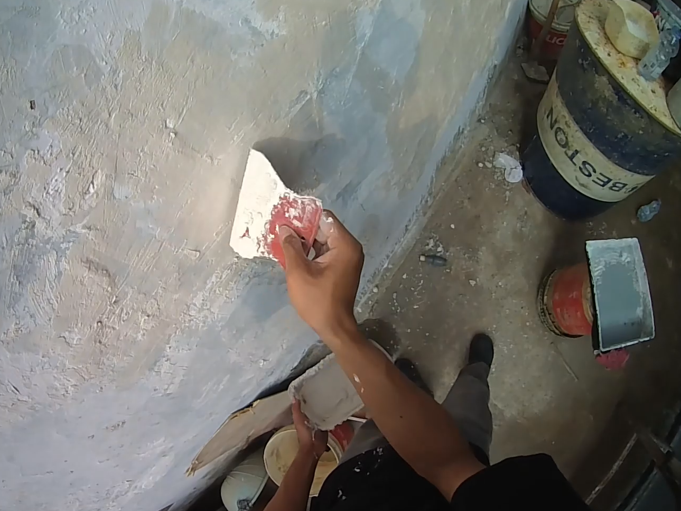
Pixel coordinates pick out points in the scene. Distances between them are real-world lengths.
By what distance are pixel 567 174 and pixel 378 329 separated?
1072 millimetres

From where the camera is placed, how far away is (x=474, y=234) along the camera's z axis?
4.630 feet

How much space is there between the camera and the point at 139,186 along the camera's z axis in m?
0.24

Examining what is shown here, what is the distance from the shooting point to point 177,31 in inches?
7.09

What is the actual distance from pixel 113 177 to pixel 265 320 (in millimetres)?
467

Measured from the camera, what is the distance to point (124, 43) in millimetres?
150

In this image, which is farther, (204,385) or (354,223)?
(354,223)

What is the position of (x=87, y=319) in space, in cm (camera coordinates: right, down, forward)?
(-25.2, 6.6, 24.7)

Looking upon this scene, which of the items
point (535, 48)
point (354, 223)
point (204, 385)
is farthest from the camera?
point (535, 48)

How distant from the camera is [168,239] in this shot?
0.994ft

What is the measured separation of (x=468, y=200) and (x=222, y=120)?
1.38 meters

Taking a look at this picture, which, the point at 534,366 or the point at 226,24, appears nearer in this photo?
the point at 226,24

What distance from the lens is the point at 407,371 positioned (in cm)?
132.4

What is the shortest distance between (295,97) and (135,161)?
203 mm

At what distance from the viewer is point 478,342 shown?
1.29m

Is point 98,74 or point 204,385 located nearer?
point 98,74

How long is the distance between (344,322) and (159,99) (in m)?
0.25

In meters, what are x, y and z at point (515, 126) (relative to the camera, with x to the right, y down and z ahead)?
(0.976, -0.692, 1.487)

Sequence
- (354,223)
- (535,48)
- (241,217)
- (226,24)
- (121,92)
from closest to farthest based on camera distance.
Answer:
(121,92), (226,24), (241,217), (354,223), (535,48)

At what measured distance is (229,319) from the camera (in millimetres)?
509

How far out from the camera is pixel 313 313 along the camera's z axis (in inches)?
11.20

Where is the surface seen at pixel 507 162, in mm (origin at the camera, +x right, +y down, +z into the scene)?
(845, -459, 1418)

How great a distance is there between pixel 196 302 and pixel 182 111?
10.39 inches
